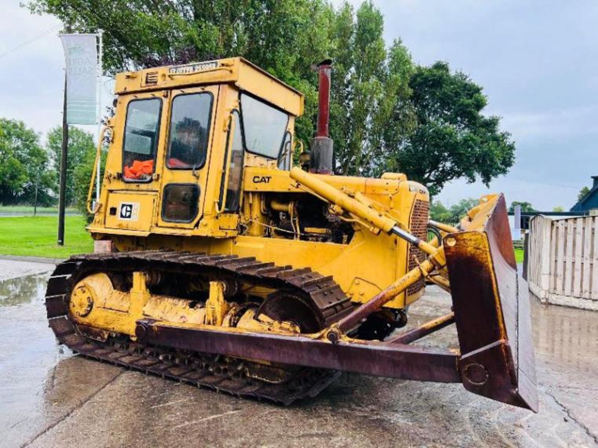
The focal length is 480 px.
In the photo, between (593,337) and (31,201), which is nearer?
(593,337)

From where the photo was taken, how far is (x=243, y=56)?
15.7 metres

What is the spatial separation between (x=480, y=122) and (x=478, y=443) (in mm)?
28860

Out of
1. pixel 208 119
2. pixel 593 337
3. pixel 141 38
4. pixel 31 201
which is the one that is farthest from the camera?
pixel 31 201

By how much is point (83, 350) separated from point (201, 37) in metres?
11.6

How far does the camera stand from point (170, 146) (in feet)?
16.5

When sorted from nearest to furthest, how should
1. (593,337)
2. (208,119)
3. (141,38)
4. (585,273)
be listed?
(208,119), (593,337), (585,273), (141,38)

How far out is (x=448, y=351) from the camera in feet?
10.3

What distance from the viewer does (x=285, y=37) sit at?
1555cm

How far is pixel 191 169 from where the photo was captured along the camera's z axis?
486 cm

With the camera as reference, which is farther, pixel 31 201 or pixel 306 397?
pixel 31 201

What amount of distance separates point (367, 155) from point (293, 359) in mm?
21024

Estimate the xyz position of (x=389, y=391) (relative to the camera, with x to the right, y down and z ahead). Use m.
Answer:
(0.82, 1.52, 4.38)

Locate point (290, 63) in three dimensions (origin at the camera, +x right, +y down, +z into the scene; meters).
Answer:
(-0.28, -5.23, 15.74)

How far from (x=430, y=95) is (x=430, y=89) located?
1.25 ft

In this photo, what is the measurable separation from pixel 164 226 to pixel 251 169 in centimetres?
107

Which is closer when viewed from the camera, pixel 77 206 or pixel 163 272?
pixel 163 272

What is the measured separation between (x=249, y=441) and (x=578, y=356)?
440 cm

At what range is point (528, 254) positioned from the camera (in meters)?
11.1

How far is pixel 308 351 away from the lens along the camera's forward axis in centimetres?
358

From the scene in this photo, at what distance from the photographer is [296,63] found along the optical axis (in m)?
17.7

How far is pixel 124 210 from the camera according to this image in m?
5.33

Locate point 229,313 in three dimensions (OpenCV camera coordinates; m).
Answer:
(-0.64, 0.82, 4.43)
